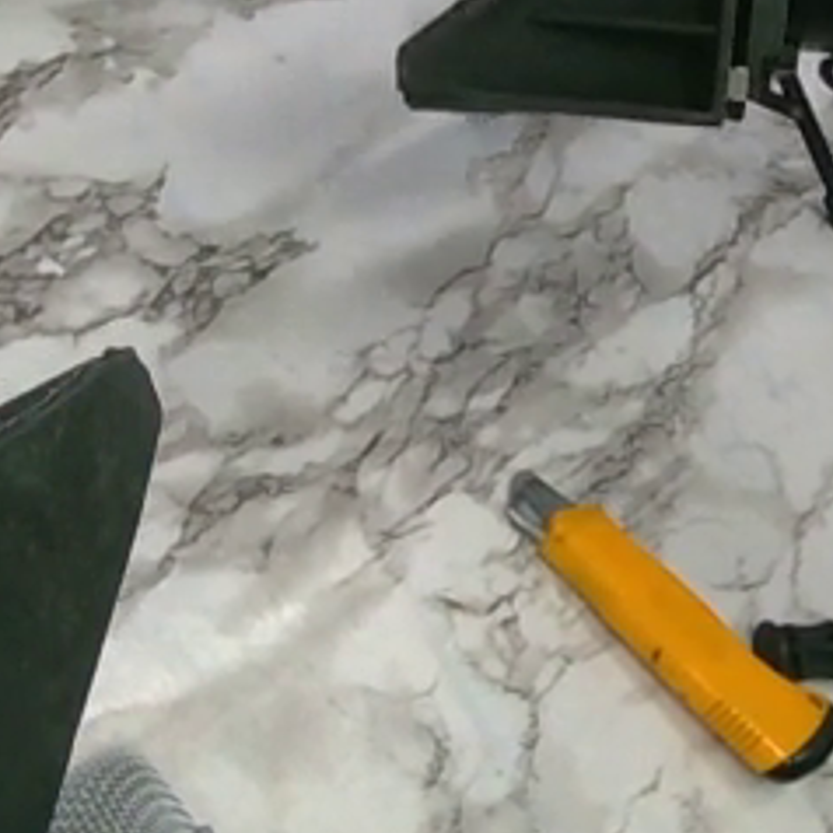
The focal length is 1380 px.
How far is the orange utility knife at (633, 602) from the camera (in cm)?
46.8
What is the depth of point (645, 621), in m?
0.464
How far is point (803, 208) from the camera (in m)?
0.645
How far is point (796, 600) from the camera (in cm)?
52.4
